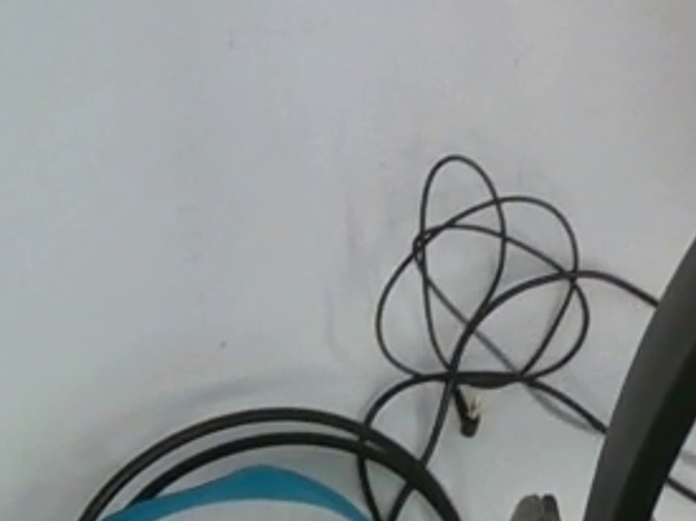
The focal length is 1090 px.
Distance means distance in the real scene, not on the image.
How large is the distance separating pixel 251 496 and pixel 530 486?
118mm

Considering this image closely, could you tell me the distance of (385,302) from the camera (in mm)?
527

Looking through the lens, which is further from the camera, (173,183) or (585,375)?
(173,183)

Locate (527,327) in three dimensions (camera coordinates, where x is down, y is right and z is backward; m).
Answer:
(0.031, 0.083, -0.501)

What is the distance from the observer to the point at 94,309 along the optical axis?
1.866ft

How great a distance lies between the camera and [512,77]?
21.91 inches

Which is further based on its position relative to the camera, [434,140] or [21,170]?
[21,170]

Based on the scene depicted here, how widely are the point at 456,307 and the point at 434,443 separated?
0.221 ft

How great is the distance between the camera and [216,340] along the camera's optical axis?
0.544 m

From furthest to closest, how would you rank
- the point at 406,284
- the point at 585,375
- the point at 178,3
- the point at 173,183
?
1. the point at 178,3
2. the point at 173,183
3. the point at 406,284
4. the point at 585,375

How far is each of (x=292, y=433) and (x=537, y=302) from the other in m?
0.126

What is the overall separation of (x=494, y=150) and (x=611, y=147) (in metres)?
0.057

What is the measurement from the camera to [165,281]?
1.850 ft

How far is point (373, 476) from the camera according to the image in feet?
1.617

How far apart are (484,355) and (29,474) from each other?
0.717 ft

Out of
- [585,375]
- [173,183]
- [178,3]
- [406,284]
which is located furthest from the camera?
[178,3]

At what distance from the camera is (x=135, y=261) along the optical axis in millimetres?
573

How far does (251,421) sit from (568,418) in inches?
5.45

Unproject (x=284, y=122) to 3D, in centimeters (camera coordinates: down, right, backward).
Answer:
(-6.8, -2.8, -58.1)

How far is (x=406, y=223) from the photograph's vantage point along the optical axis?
0.540 meters

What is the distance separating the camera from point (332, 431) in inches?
20.04

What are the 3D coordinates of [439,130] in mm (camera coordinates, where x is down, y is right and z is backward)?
(-64, 47, -556)
